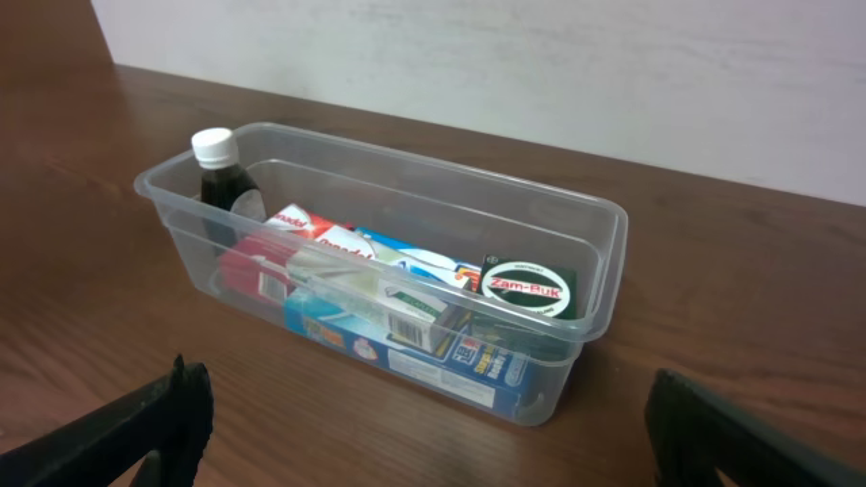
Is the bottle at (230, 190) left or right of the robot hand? Left, no doubt.
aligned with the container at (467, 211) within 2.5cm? no
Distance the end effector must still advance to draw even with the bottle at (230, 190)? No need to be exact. Still 25cm.
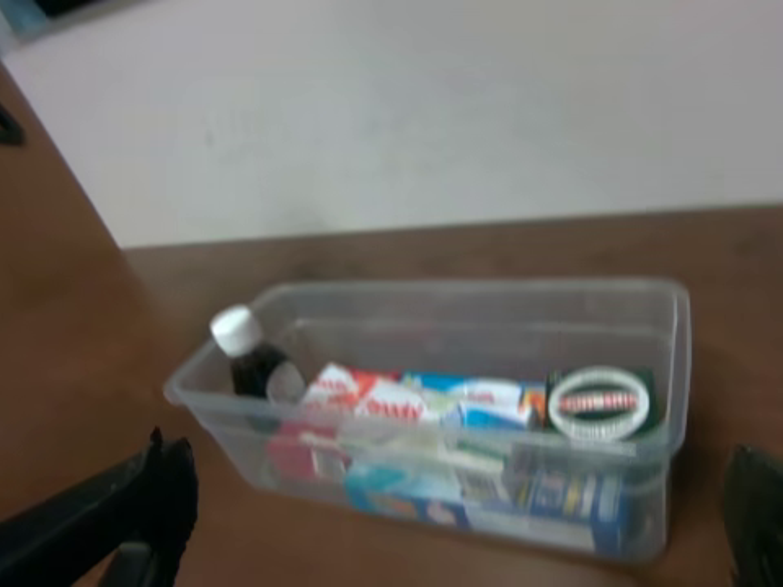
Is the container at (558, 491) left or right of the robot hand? Right, no doubt.
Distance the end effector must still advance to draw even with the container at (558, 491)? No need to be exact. Still 13cm.
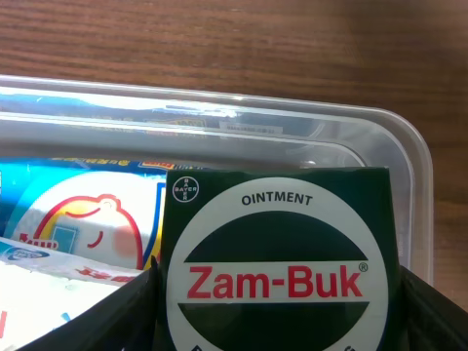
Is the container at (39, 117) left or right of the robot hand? Left, no doubt.
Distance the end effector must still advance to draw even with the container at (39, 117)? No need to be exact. Still 11cm.
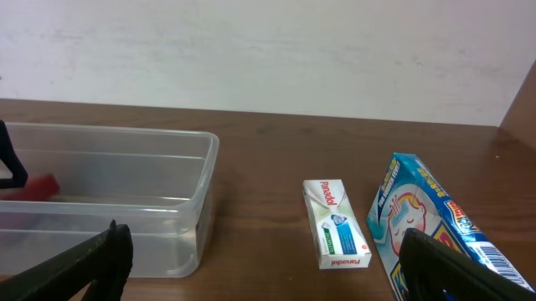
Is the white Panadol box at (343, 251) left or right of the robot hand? Right, no doubt.
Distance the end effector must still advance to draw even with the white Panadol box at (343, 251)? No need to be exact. Still 13cm.
